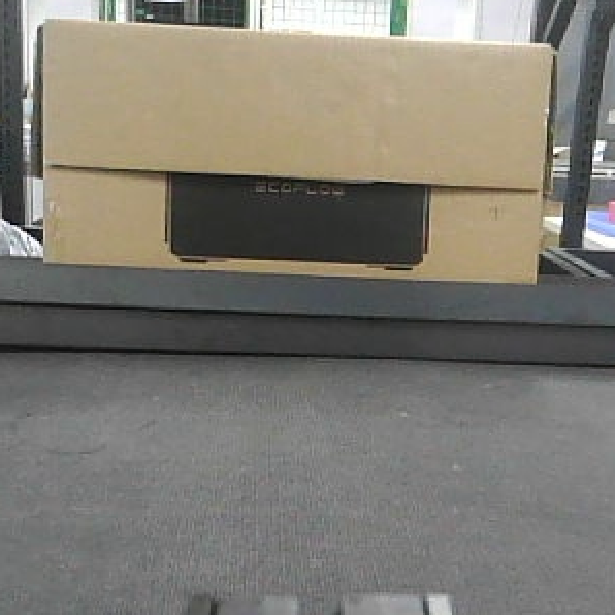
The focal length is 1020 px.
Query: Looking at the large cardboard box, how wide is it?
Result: 216mm.
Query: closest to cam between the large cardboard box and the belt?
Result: The belt.
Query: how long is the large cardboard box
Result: 471mm.
